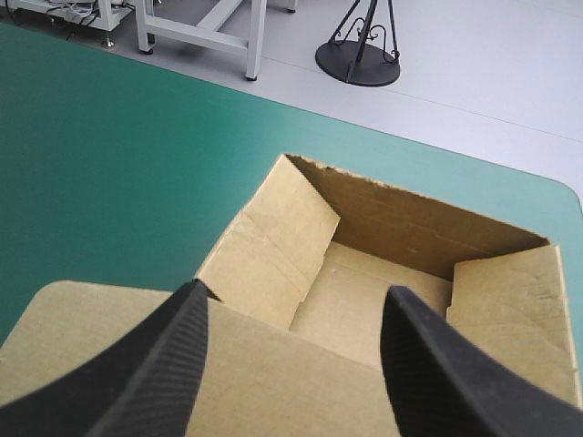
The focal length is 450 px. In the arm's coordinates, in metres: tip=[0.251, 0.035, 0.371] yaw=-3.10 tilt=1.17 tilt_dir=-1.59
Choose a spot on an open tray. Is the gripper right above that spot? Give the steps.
Open tray: pixel (382, 273)
Going straight down, the gripper lands: below the image
Offset right in the image ≈ 0.143 m
Offset up in the image ≈ 0.241 m
Image right, in the arm's axes = (cos(yaw), sin(yaw)) = (cos(-3.10), sin(-3.10)) = (-0.999, -0.042)
Image up, in the arm's axes = (-sin(yaw), cos(yaw)) = (0.042, -0.999)
Move = offset right × image right + offset up × image up = 0.143 × (-0.999, -0.042) + 0.241 × (0.042, -0.999) = (-0.133, -0.247) m
Target = tip + move = (0.251, 0.035) + (-0.133, -0.247) = (0.118, -0.212) m
Distance to move = √((-0.133)² + (-0.247)²) = 0.281 m
Lined up (within 0.02 m)? 0.281 ≥ 0.02, so no
